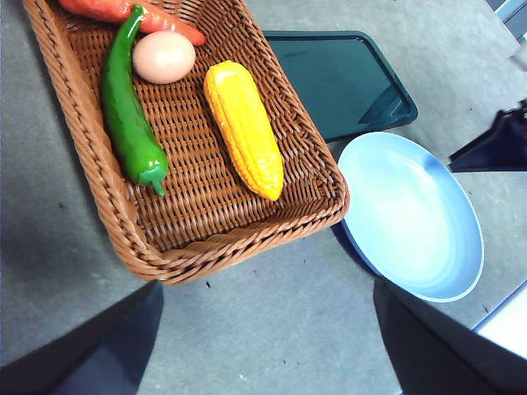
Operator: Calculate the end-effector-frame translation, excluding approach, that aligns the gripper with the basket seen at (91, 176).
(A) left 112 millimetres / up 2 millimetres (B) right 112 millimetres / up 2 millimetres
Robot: A
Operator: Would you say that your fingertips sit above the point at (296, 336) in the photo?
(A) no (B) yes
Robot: B
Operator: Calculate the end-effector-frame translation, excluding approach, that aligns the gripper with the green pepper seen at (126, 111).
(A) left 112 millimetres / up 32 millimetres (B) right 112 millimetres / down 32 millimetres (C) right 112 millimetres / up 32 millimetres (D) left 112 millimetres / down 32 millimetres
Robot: A
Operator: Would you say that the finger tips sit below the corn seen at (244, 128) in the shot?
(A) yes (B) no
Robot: A
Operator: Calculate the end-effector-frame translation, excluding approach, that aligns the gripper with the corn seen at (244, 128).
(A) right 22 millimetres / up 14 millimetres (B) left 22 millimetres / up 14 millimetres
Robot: B
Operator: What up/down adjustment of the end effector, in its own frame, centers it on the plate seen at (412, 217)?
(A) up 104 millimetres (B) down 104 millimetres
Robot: B
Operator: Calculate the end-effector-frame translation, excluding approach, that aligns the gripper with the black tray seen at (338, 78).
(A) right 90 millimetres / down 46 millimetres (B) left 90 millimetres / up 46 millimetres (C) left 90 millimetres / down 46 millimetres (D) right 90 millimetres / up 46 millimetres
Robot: D
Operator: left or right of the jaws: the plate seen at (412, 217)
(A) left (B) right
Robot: B
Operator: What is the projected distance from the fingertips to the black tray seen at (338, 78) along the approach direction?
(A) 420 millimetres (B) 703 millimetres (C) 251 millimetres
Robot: A
